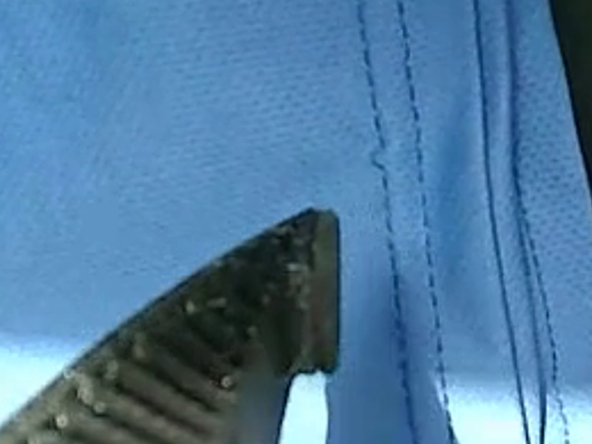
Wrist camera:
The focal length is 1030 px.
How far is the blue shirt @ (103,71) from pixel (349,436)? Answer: 2.7 inches
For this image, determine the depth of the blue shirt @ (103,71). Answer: 6.3 inches
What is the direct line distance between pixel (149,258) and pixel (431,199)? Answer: 1.8 inches
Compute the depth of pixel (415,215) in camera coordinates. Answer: 6.2 inches
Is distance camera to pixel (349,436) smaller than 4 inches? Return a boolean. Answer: false
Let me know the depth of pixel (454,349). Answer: 6.6 inches
